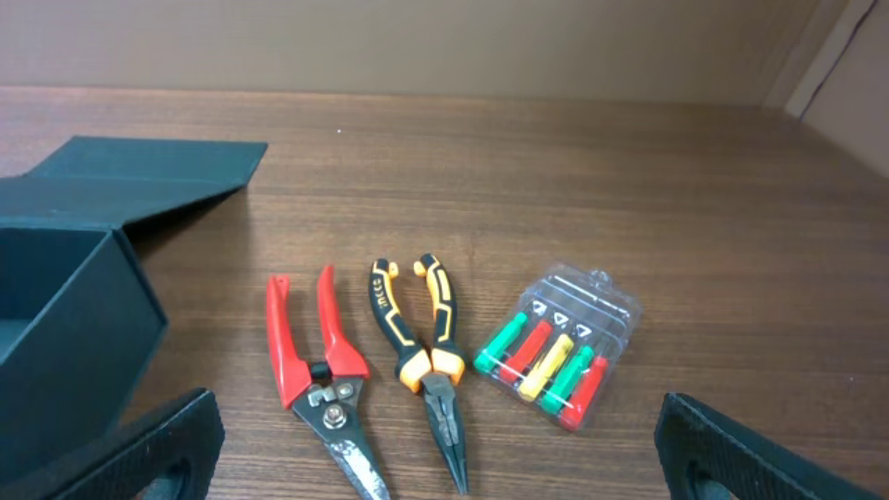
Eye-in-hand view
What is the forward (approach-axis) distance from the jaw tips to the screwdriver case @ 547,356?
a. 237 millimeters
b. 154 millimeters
b
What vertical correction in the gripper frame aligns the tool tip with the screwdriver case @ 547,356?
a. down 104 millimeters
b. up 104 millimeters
a
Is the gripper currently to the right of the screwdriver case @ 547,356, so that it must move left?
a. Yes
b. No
b
